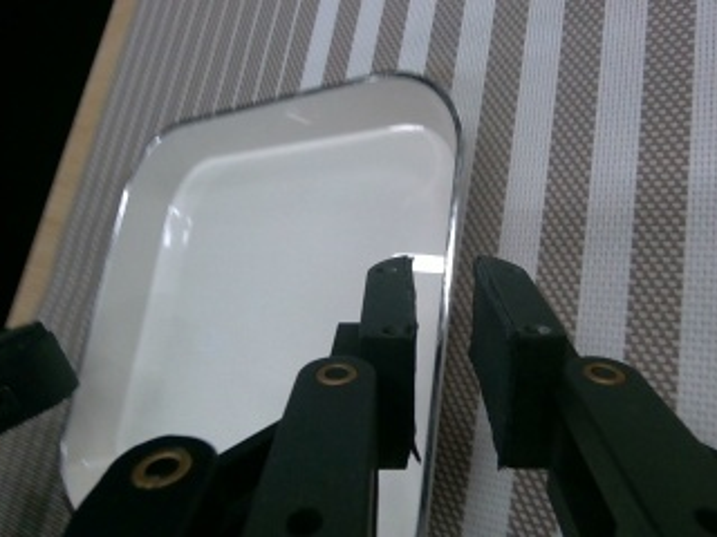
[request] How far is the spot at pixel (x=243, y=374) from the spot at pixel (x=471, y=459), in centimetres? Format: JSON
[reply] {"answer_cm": 8.6}
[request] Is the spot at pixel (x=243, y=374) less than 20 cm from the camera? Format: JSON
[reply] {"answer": true}
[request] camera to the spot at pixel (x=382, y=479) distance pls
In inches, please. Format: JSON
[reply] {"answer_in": 5.0}
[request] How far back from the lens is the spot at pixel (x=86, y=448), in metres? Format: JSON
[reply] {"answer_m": 0.190}
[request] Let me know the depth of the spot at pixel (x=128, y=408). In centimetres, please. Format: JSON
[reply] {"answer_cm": 19.8}
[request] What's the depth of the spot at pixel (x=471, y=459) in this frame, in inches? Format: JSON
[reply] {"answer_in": 4.8}
